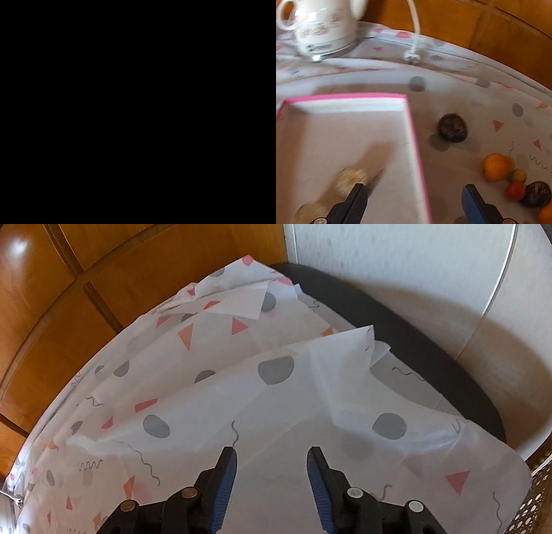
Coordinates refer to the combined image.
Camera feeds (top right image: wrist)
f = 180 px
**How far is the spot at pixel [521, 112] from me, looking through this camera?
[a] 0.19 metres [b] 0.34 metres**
b

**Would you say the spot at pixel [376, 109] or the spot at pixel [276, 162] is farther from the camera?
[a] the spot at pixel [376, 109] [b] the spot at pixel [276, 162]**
a

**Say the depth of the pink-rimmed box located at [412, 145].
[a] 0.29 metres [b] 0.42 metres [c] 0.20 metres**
c

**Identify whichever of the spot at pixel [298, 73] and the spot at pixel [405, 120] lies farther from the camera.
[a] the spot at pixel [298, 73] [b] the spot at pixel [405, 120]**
a

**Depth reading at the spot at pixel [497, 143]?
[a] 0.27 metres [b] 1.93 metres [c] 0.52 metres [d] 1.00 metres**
a

